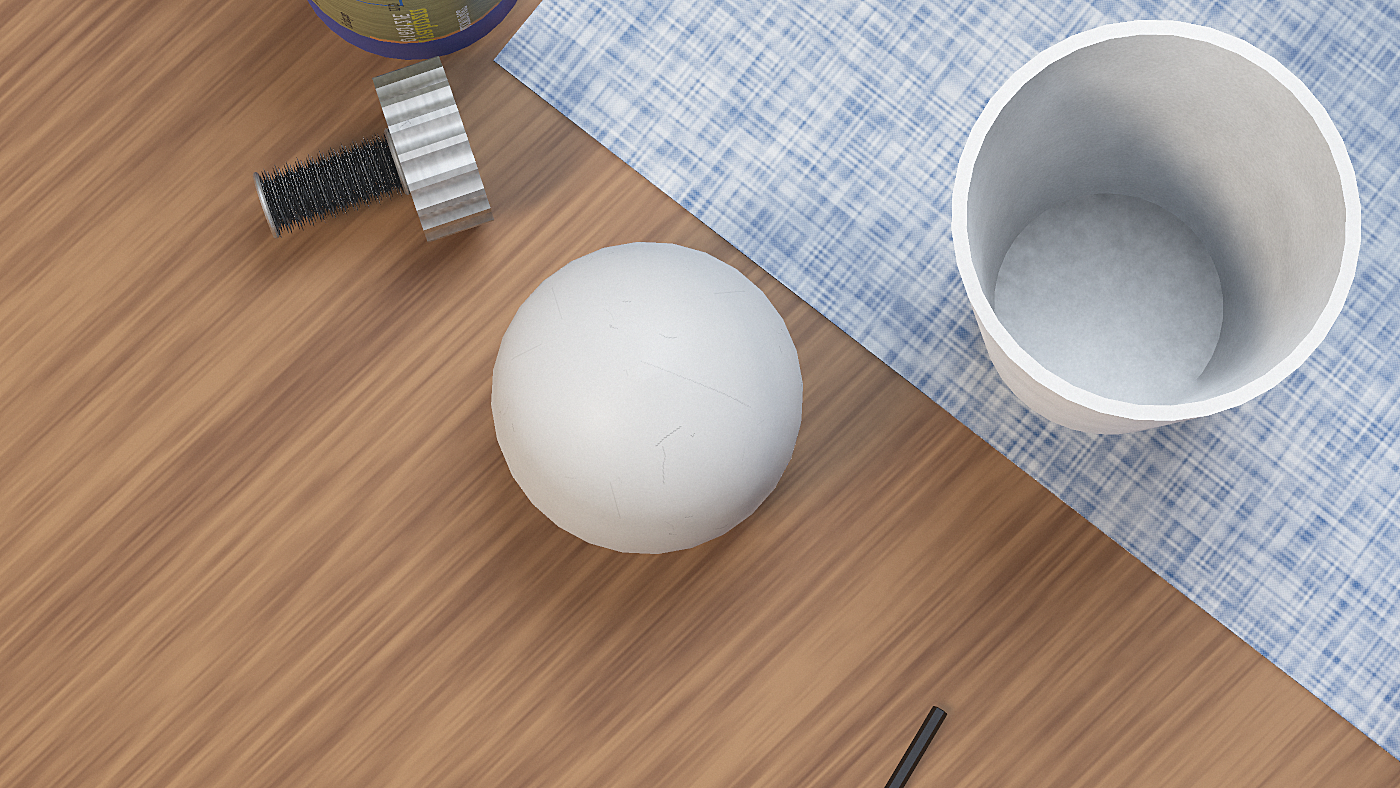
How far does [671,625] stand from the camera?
0.844 metres

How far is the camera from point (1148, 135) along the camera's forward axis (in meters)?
0.818

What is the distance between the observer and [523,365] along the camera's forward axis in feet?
2.619

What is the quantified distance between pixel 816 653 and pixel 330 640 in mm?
107

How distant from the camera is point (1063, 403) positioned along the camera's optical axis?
0.771 m

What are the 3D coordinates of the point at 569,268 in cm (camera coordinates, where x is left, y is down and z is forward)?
(2.8, -2.7, 80.9)

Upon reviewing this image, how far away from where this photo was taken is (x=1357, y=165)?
33.84 inches

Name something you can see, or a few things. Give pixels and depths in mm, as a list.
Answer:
- bolt [404,161]: 823 mm

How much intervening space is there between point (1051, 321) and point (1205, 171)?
5.1 centimetres

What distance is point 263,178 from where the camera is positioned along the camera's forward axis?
836mm

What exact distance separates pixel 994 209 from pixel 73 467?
213 mm

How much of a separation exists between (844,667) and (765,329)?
0.283 ft

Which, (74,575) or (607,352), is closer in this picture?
(607,352)

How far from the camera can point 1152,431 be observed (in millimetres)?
850

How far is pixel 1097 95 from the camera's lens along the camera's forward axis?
2.608ft

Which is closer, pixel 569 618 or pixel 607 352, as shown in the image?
pixel 607 352

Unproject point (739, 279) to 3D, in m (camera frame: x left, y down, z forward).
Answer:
(-0.008, -0.024, 0.809)
